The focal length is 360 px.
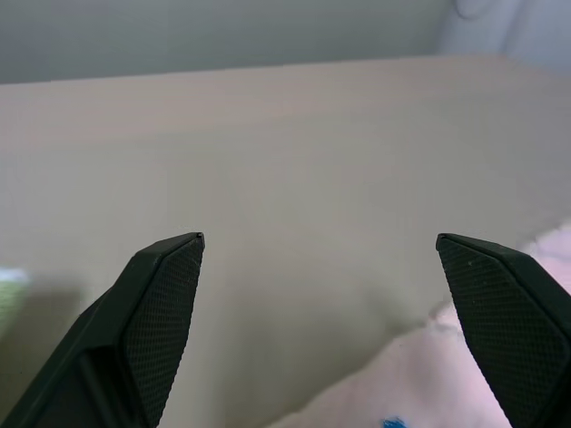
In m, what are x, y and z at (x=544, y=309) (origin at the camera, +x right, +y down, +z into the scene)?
(0.046, 0.017, 0.063)

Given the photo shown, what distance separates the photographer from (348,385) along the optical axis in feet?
0.533

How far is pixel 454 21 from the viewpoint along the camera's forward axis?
2.745 ft

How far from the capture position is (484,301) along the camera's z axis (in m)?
0.081

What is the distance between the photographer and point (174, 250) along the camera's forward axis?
8.2 cm

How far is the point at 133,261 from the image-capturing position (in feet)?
0.245

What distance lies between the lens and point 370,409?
0.154 meters

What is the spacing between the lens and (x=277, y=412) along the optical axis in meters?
0.150

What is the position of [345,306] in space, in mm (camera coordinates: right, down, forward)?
(33, 51, 197)

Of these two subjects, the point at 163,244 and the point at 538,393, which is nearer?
the point at 538,393

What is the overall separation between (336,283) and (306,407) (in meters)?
0.073

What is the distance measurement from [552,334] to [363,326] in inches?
5.26

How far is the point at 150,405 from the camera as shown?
66mm

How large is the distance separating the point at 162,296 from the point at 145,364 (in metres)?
0.013

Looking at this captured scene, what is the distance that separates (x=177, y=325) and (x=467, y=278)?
0.071 meters

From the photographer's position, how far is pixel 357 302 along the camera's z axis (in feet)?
0.655

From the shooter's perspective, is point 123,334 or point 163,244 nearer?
point 123,334

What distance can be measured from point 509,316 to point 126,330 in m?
0.073

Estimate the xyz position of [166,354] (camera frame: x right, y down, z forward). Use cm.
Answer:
(-2.5, 2.9, 7.4)

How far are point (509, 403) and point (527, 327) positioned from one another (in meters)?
0.018
